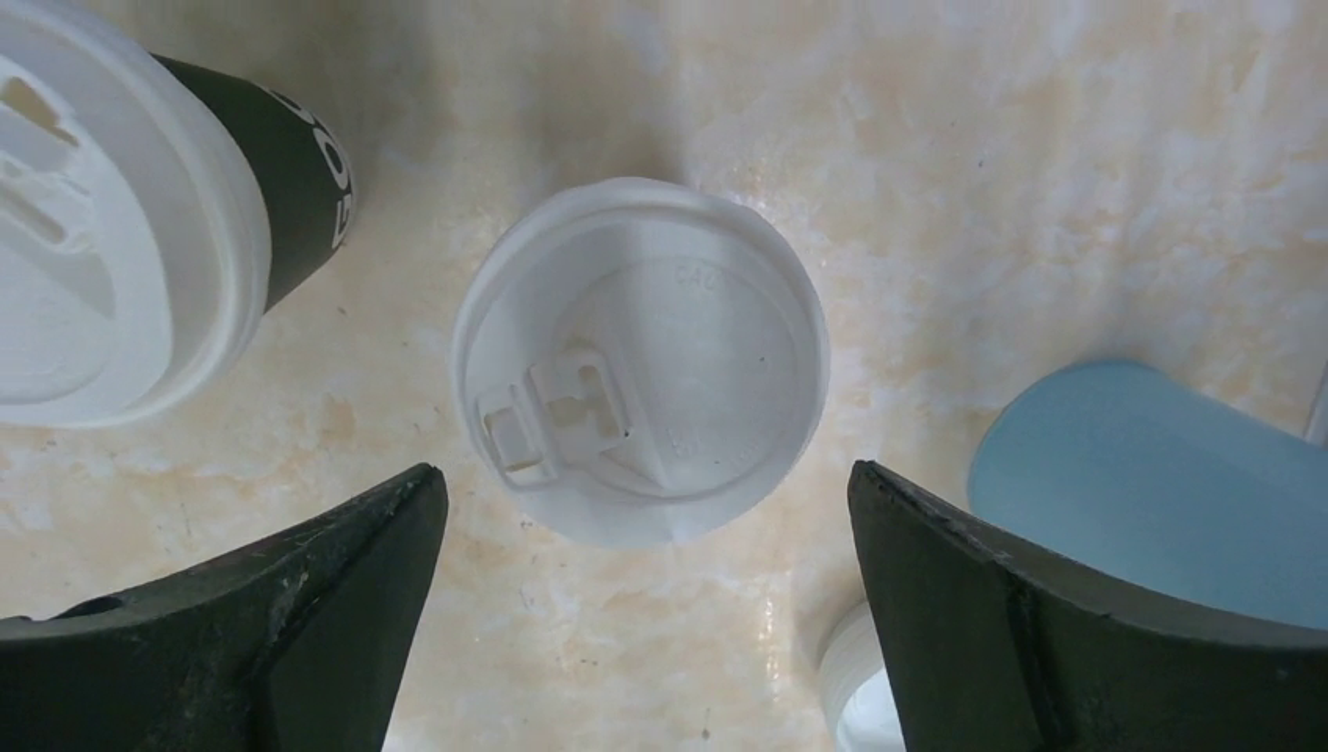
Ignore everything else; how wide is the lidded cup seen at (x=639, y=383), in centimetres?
about 8.3 cm
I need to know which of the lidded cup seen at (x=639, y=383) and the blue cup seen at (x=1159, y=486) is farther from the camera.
the blue cup
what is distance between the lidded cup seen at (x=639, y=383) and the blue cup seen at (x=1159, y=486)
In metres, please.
about 0.189 m
